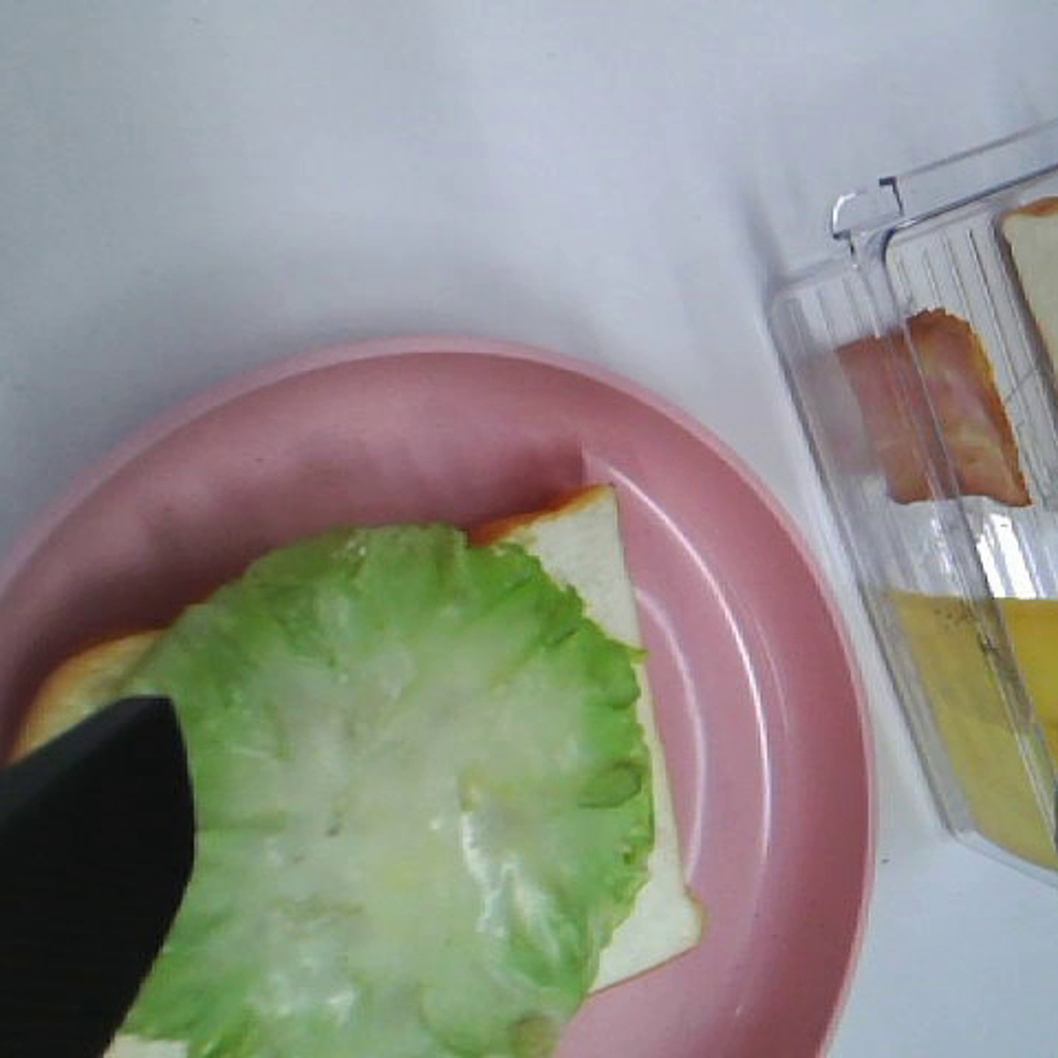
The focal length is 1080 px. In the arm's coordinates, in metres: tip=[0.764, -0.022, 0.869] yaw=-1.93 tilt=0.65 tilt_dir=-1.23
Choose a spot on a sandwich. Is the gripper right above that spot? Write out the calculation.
Sandwich: pixel (437, 843)
Where the gripper would land: (344, 661)
Gap right in the picture ≈ 0.020 m
Gap up in the picture ≈ -0.037 m
Picture right, in the arm's axes = (cos(yaw), sin(yaw)) = (cos(-1.93), sin(-1.93)) = (-0.352, -0.936)
Picture up, in the arm's axes = (-sin(yaw), cos(yaw)) = (0.936, -0.352)
Move = gap right × picture right + gap up × picture up = 0.020 × (-0.352, -0.936) + (-0.037) × (0.936, -0.352) = (-0.042, -0.006) m
New position = tip + move = (0.764, -0.022) + (-0.042, -0.006) = (0.722, -0.028) m
Distance to move = √((-0.042)² + (-0.006)²) = 0.042 m
Lined up (within 0.02 m)? 0.042 ≥ 0.02, so no
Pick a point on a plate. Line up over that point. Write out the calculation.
Plate: pixel (461, 430)
Where the gripper would land: (344, 661)
Gap right in the picture ≈ 0.031 m
Gap up in the picture ≈ 0.047 m
Picture right, in the arm's axes = (cos(yaw), sin(yaw)) = (cos(-1.93), sin(-1.93)) = (-0.352, -0.936)
Picture up, in the arm's axes = (-sin(yaw), cos(yaw)) = (0.936, -0.352)
Move = gap right × picture right + gap up × picture up = 0.031 × (-0.352, -0.936) + 0.047 × (0.936, -0.352) = (0.033, -0.046) m
New position = tip + move = (0.764, -0.022) + (0.033, -0.046) = (0.797, -0.068) m
Distance to move = √(0.033² + (-0.046)²) = 0.057 m
Lined up already (within 0.02 m)? 0.057 ≥ 0.02, so no
